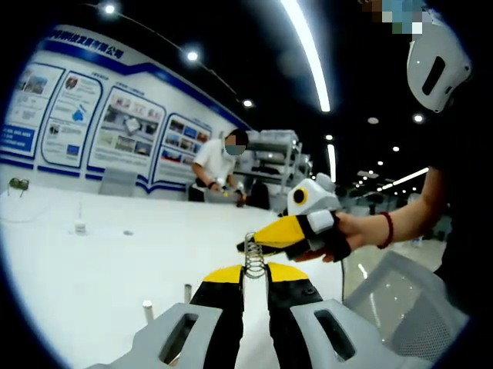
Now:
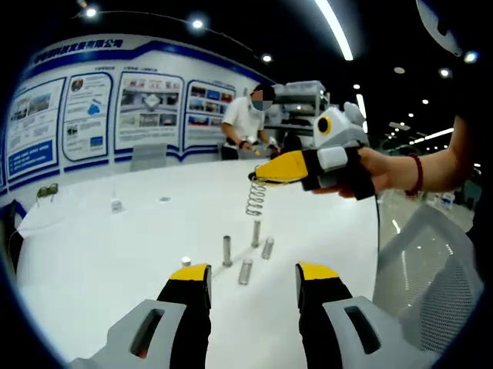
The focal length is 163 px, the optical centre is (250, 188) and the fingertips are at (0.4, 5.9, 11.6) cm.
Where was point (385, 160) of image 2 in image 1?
[359, 221]
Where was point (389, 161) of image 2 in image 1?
[362, 222]
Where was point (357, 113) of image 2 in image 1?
[330, 183]
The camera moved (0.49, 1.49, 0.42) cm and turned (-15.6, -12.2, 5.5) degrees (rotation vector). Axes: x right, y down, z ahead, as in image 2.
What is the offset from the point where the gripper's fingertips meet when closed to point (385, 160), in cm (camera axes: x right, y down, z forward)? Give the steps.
Same point in image 1: (359, 221)
Lens distortion: too large to triangulate
Depth by eye ≈ 17.5 cm
Right of the camera ≈ 19.7 cm
Down from the camera ≈ -4.1 cm
From the fingertips = (right, down, depth) - fingertips = (19.7, -4.1, 17.5) - (0.4, 5.9, 11.6) = (19.3, -10.0, 5.9) cm
Would closing now pinch that exact spot? no
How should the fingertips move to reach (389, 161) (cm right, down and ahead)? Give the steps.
Same point in image 1: (362, 222)
Lens distortion: too large to triangulate
Depth by eye ≈ 17.5 cm
Right of the camera ≈ 20.7 cm
Down from the camera ≈ -4.1 cm
From the fingertips = (right, down, depth) - fingertips = (20.7, -4.1, 17.5) - (0.4, 5.9, 11.6) = (20.3, -10.0, 5.9) cm
Would closing now pinch that exact spot? no
